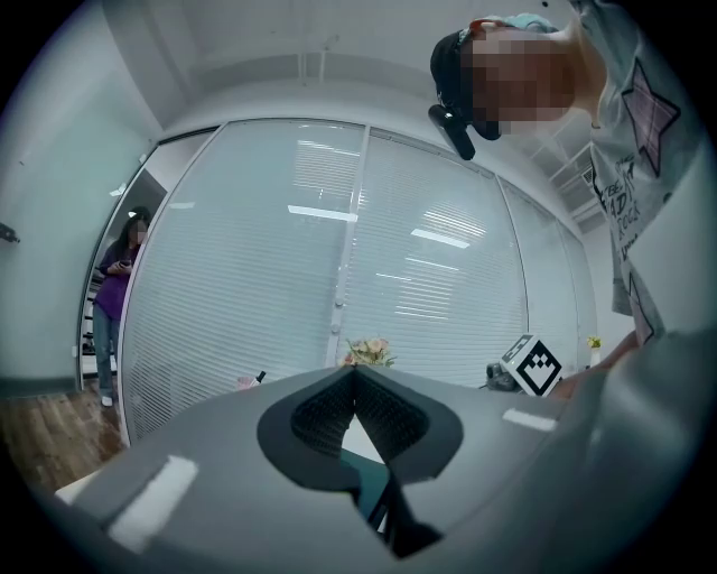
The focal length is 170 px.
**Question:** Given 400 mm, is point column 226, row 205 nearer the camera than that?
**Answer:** No.

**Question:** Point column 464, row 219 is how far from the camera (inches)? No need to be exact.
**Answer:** About 33 in.

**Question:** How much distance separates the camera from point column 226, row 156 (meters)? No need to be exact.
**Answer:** About 0.73 m.

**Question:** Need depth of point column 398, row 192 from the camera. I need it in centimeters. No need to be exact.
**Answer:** About 81 cm.

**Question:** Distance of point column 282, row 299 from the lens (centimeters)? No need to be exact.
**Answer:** About 61 cm.

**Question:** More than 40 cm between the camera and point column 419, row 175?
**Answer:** Yes.

